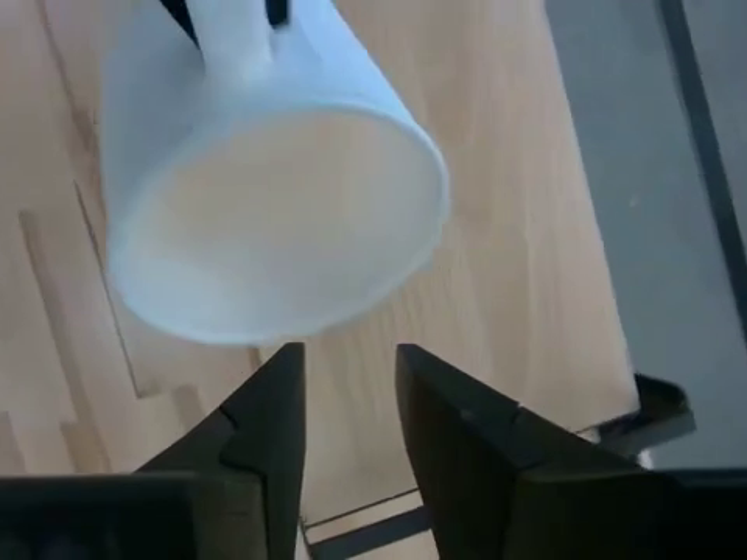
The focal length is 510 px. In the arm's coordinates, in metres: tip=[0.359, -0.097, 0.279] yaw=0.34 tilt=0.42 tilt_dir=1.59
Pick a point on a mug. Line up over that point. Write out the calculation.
Mug: pixel (271, 218)
Where the gripper would land: (277, 320)
Gap right in the picture ≈ -0.018 m
Gap up in the picture ≈ 0.039 m
Picture right, in the arm's axes = (cos(yaw), sin(yaw)) = (cos(0.34), sin(0.34)) = (0.943, 0.333)
Picture up, in the arm's axes = (-sin(yaw), cos(yaw)) = (-0.333, 0.943)
Move = gap right · picture right + gap up · picture up = -0.018 · (0.943, 0.333) + 0.039 · (-0.333, 0.943) = (-0.030, 0.031) m
New position = tip + move = (0.359, -0.097) + (-0.030, 0.031) = (0.329, -0.066) m
Length of the move = √((-0.030)² + 0.031²) = 0.043 m
Lined up before moving (within 0.02 m)? 0.043 ≥ 0.02, so no
